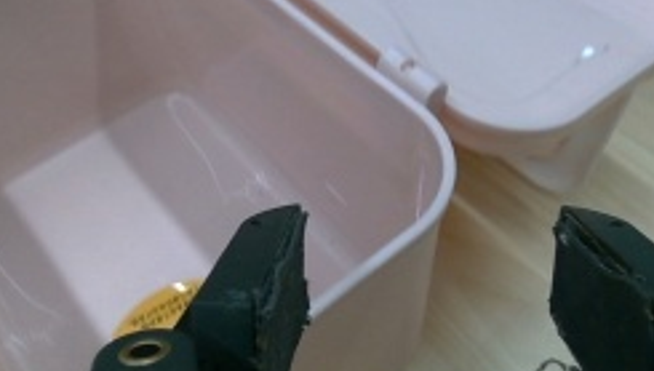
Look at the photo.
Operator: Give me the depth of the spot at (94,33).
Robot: In camera coordinates, the spot at (94,33) has a depth of 288 millimetres.
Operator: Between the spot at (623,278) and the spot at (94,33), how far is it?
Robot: A straight line from the spot at (94,33) to the spot at (623,278) would be 274 millimetres long.
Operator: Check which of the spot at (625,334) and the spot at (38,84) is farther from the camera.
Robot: Of the spot at (625,334) and the spot at (38,84), the camera is farther from the spot at (38,84).
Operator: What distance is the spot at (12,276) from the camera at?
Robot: Looking through the camera, the spot at (12,276) is about 283 millimetres away.
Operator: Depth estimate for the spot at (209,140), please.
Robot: The image puts the spot at (209,140) at a depth of 315 millimetres.
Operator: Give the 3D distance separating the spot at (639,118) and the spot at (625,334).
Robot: As the crow flies, the spot at (639,118) to the spot at (625,334) is 267 millimetres.
